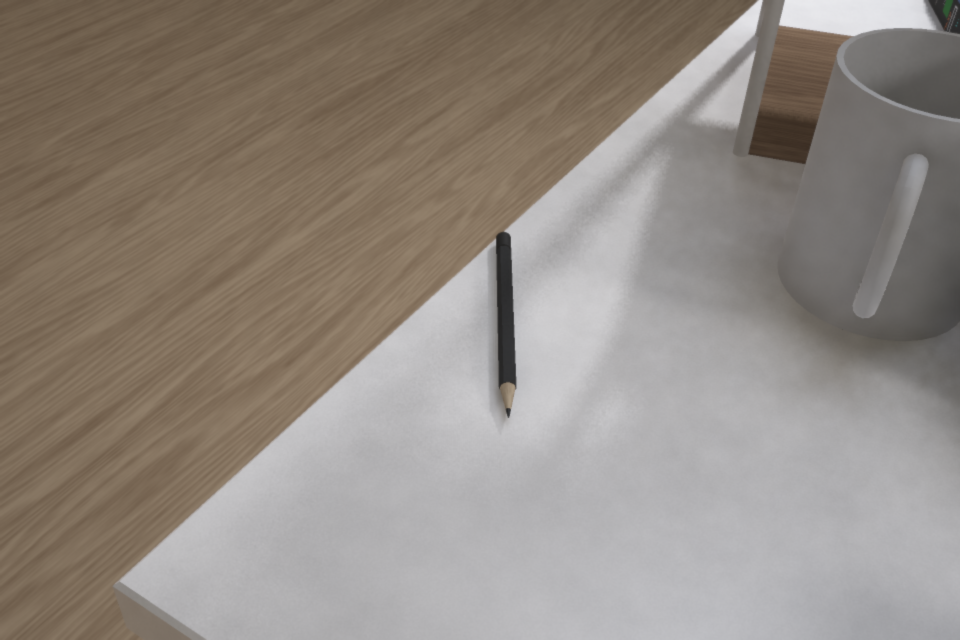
Query: Tell me the distance between the mug seen at (864, 183) and the pencil seen at (505, 321). (Unit: m) Format: JSON
Result: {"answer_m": 0.167}
Query: Depth-wise, which is further back, the pencil seen at (505, 321) or pixel (708, 221)? Format: JSON
Result: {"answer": "pixel (708, 221)"}
Query: Verify: pixel (362, 141) has smaller depth from the camera than pixel (955, 129). Format: JSON
Result: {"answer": false}
Query: depth of the mug seen at (864, 183)
(Unit: m) Format: JSON
Result: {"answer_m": 0.426}
Query: camera to pixel (160, 387) distance pls
(Unit: m) Format: JSON
Result: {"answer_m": 1.523}
Query: Pixel (776, 6): more than 0.73 meters from the lens or not? Format: JSON
Result: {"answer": false}
